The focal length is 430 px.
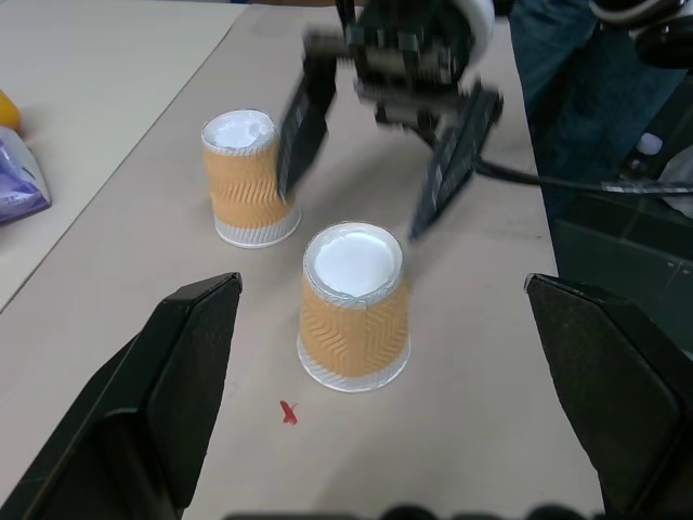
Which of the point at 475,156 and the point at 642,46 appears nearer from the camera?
the point at 475,156

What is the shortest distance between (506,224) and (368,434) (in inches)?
7.92

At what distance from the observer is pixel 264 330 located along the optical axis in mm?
279

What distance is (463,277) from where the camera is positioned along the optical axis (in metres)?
0.306

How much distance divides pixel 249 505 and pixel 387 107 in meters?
0.225

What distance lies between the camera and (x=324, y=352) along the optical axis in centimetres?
23.5

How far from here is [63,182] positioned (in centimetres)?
38.1

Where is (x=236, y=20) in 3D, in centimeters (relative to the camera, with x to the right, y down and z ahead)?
(-16.1, -36.1, 62.2)

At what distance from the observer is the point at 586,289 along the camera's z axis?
0.269 ft

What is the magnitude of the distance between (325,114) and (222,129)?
7.8cm

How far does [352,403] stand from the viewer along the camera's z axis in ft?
0.814

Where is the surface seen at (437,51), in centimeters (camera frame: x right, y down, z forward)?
(4.1, -9.5, 18.7)

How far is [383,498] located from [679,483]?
18.0 cm

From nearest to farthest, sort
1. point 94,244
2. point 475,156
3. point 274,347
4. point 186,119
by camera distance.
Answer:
point 475,156 < point 274,347 < point 94,244 < point 186,119

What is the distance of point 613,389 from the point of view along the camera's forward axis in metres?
0.072

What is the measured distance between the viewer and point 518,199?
1.180 feet

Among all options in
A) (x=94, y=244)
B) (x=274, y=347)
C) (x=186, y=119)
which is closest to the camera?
(x=274, y=347)

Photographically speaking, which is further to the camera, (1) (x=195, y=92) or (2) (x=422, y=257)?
(1) (x=195, y=92)

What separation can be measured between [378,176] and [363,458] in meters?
0.239

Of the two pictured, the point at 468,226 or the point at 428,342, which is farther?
the point at 468,226

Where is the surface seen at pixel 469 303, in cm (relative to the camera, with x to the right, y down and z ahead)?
(8.5, 2.7, 29.1)

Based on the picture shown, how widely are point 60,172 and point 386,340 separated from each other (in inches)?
13.85

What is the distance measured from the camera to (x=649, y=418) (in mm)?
63
